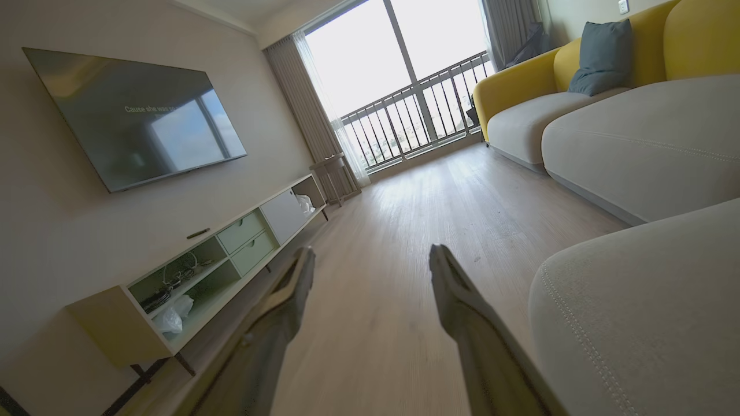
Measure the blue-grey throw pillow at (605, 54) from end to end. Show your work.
True size: about 33.3 cm
Edges: (598, 93), (612, 22)
Size in pixels = sqrt((612 - 598)^2 + (93 - 22)^2) = 72 px
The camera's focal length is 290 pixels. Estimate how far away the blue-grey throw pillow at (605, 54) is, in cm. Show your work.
Distance = focal length * true size / size in pixels = 290 * 33.3 / 72 = 134.1 cm
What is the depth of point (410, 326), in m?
0.950
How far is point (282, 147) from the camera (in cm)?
306.2
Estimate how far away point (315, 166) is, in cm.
326.0
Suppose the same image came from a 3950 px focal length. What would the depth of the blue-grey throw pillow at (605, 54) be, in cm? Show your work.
Distance = focal length * true size / size in pixels = 3950 * 33.3 / 72 = 1826.9 cm
